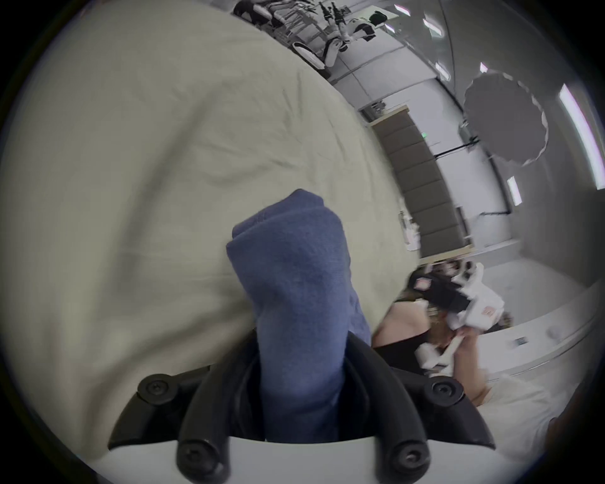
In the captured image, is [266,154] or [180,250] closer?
[180,250]

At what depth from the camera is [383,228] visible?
54.2cm

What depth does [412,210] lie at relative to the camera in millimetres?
1094

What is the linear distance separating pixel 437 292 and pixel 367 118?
4645mm

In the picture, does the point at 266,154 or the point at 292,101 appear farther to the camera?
the point at 292,101

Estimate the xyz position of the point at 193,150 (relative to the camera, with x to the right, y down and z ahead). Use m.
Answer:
(-0.112, -0.095, 0.146)

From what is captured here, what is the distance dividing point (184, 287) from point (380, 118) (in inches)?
65.72

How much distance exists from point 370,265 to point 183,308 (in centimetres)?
36.5

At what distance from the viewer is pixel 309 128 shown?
0.351 m

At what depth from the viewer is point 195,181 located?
14.4 cm

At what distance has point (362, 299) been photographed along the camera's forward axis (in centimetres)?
31.8

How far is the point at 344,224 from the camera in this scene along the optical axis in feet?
1.109

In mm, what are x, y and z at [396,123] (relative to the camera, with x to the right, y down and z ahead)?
(742, -944, 1076)

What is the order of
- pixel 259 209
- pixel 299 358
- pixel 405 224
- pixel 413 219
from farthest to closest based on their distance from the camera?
1. pixel 413 219
2. pixel 405 224
3. pixel 259 209
4. pixel 299 358

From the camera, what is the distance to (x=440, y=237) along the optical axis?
38.27 inches

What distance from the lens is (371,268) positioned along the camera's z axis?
1.256 feet

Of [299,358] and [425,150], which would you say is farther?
[425,150]

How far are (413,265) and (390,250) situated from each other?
43.5cm

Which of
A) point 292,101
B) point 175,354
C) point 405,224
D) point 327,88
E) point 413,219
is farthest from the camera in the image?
point 413,219

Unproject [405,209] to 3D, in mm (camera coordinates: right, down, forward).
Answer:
(680, -219, 1046)

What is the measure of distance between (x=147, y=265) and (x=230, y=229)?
0.084 metres

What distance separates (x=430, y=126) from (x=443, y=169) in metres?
2.206

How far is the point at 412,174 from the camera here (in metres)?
1.060
